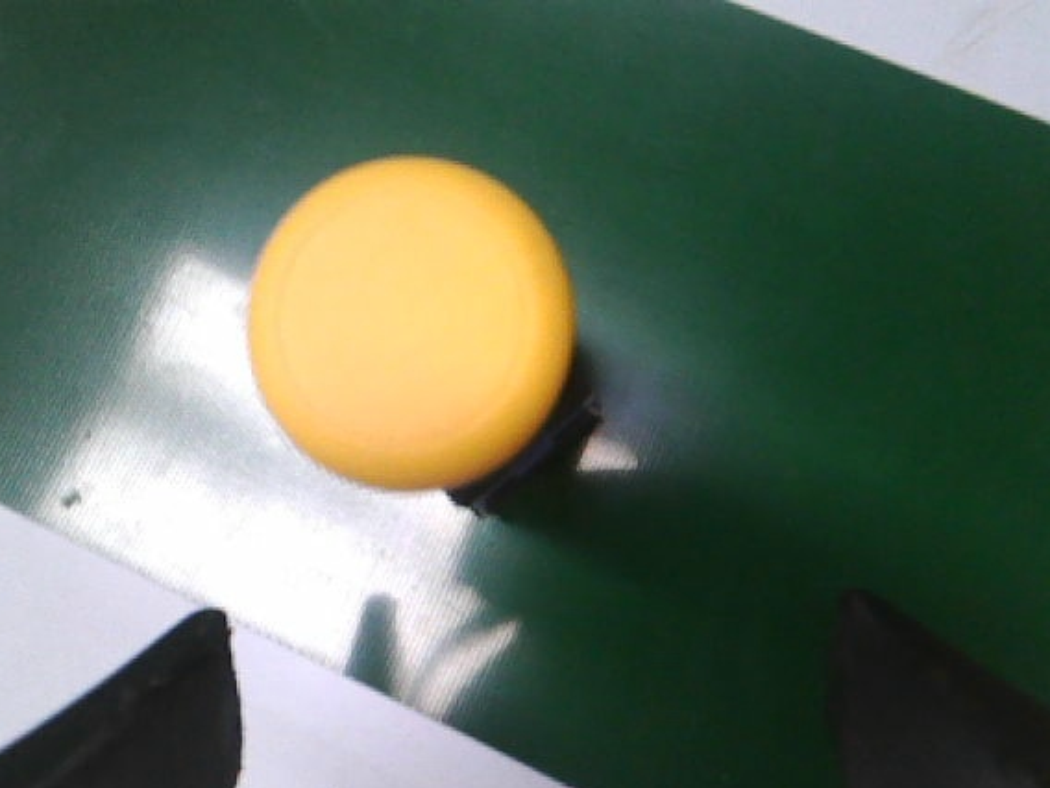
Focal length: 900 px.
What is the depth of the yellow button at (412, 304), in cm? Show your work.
Real size ≈ 3.4 cm
Edge pixels: (412, 158), (412, 487)
Apparent size = 487 − 158 = 329 px
Distance = focal length × real size ÷ apparent size = 900 × 3.4 ÷ 329 = 9.3 cm
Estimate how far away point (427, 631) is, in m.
0.167
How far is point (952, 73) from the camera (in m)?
0.234
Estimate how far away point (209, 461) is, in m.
0.172
